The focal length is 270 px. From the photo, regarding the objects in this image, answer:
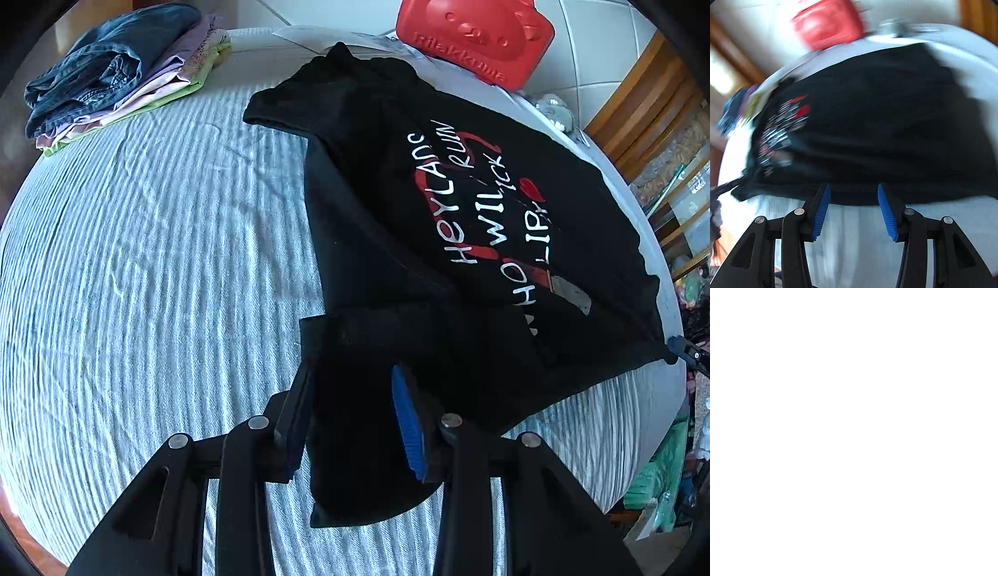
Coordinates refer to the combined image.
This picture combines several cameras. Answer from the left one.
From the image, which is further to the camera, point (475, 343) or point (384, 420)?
point (475, 343)

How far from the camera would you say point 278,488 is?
112 millimetres

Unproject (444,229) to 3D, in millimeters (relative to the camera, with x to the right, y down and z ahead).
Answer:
(65, -50, 180)

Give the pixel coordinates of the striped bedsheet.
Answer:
(146, 275)

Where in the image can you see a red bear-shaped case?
(475, 40)

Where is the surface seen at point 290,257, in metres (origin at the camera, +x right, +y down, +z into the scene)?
(-0.036, -0.025, 0.157)

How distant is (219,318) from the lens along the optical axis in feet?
0.451

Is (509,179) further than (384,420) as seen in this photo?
Yes

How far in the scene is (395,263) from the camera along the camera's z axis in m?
0.150

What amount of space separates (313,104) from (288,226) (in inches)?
5.24

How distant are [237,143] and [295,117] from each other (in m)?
0.053

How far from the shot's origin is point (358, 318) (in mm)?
134

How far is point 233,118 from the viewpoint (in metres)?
0.197

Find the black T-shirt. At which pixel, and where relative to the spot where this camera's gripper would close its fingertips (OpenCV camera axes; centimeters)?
[443,247], offset (6.1, -7.0, 4.3)

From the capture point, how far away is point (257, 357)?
0.134m

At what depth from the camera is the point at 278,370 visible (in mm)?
134

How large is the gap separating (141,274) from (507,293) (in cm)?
24.1

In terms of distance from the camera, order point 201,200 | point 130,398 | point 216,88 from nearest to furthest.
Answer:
point 130,398 < point 201,200 < point 216,88

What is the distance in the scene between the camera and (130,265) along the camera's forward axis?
136 millimetres

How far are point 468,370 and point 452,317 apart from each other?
0.031 metres
